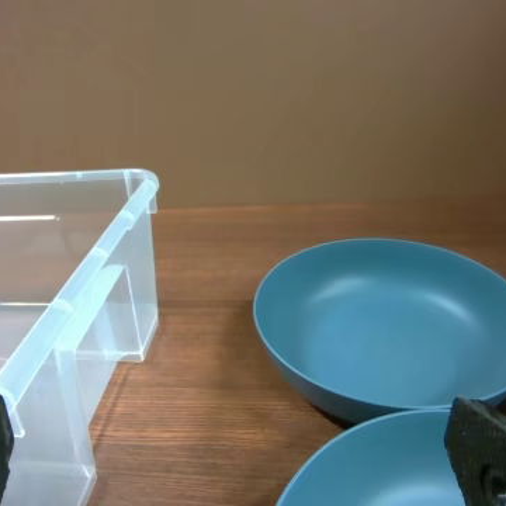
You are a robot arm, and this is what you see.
Which side of the image would the blue bowl at (399,329) move toward on its way to the container at (21,248), the left or the right?
Left.
Considering only the vertical axis of the image, is the blue bowl at (399,329) down or up from the container at (21,248)?
Down.
Is advancing the gripper 20 cm too little to take its fingertips up to the container at (21,248)? Write 1 for yes and 0 for no.
1
